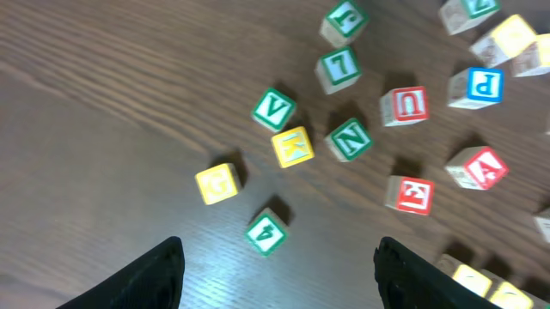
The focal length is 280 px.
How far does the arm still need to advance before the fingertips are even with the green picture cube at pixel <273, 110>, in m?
0.173 metres.

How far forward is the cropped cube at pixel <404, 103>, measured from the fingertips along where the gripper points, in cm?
17.4 centimetres.

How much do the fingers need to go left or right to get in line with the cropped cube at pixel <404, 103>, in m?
0.114 metres right.

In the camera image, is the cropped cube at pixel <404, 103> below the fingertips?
No.

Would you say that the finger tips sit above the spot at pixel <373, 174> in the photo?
No.

